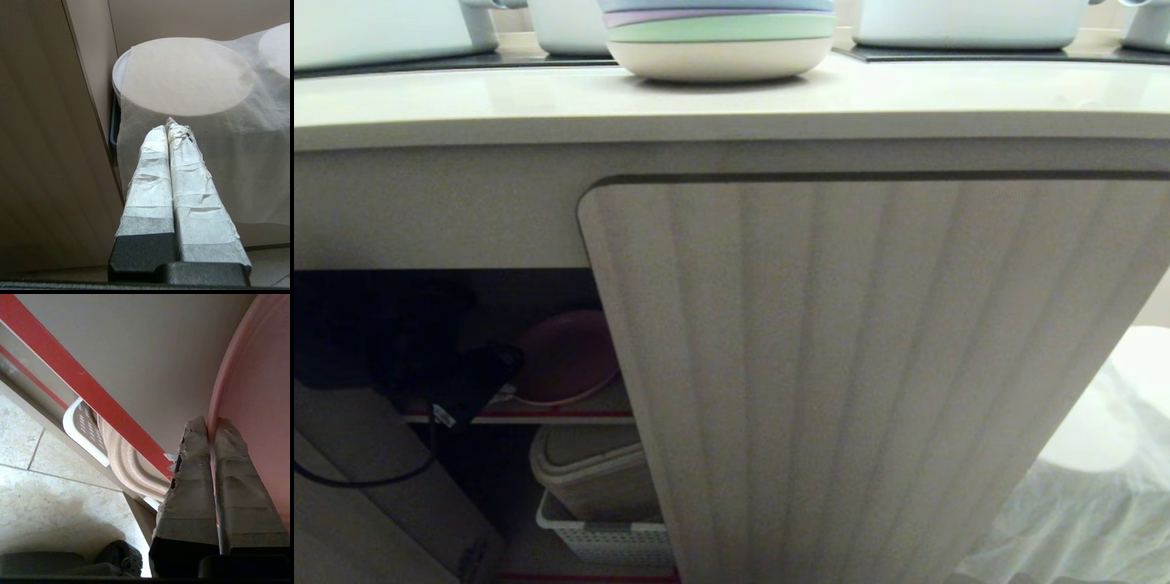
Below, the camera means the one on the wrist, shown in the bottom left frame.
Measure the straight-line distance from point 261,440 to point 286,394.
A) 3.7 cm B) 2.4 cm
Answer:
A
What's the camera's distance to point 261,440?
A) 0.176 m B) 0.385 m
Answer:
A
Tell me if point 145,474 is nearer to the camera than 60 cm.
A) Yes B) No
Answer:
A
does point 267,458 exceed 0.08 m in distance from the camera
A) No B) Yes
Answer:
B
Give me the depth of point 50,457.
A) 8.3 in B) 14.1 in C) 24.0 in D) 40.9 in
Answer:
C
